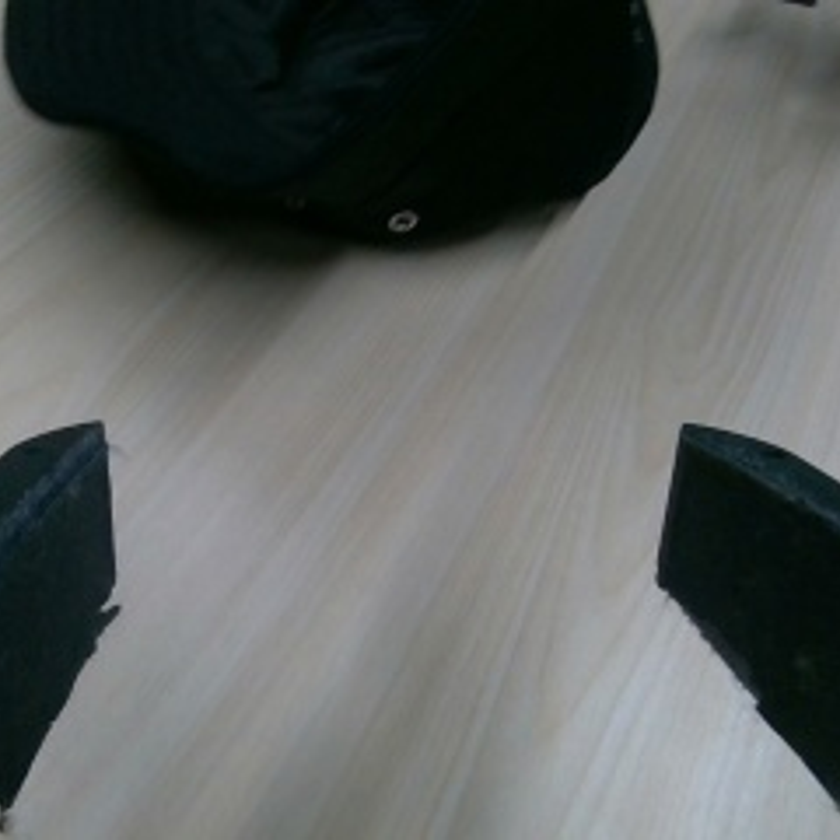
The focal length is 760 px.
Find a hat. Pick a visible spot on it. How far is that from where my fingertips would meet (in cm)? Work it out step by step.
Where the fingertips would meet: pixel (387, 470), depth ≈ 11.4 cm
Hat: pixel (390, 117), depth ≈ 21.4 cm
Forward = object depth - fingertip depth = 21.4 - 11.4 = 10.0 cm
Right of the fingertips ≈ 1.0 cm
Down from the fingertips ≈ -9.3 cm
Total distance = √(forward² + right² + down²) = √(10.0² + 1.0² + (-9.3)²) = 13.7 cm
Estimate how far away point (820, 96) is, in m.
0.34
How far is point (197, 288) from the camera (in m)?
0.26
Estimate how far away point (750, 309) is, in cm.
26.0
